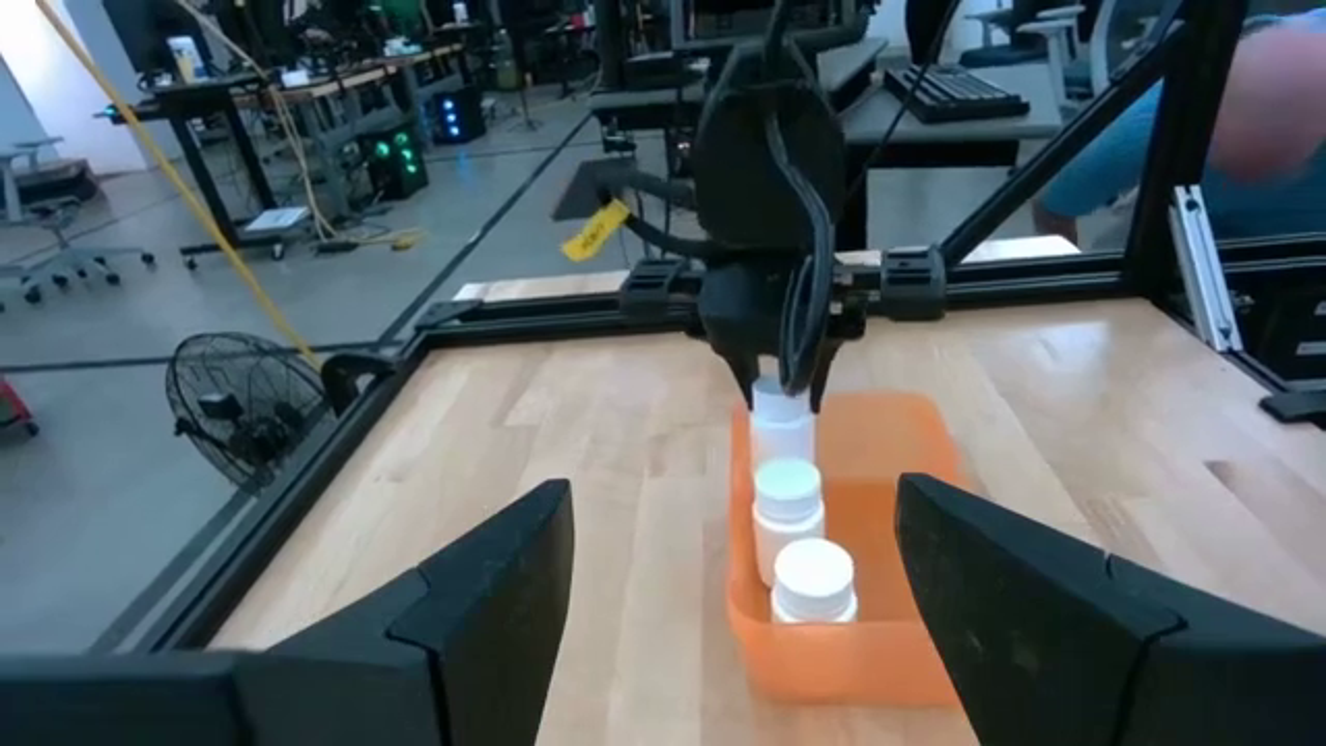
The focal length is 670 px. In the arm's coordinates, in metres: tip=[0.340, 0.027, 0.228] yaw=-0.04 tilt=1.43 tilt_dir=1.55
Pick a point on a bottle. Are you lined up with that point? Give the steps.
Bottle: pixel (813, 597)
Going straight down, the gripper lands: below the image
Error right in the image ≈ 0.037 m
Error up in the image ≈ 0.139 m
Image right, in the arm's axes = (cos(yaw), sin(yaw)) = (cos(-0.04), sin(-0.04)) = (0.999, -0.040)
Image up, in the arm's axes = (-sin(yaw), cos(yaw)) = (0.040, 0.999)
Move = error right × image right + error up × image up = 0.037 × (0.999, -0.040) + 0.139 × (0.040, 0.999) = (0.043, 0.137) m
Goal = tip + move = (0.340, 0.027) + (0.043, 0.137) = (0.383, 0.164) m
Distance to move = √(0.043² + 0.137²) = 0.144 m
Lined up (within 0.02 m)? 0.144 ≥ 0.02, so no
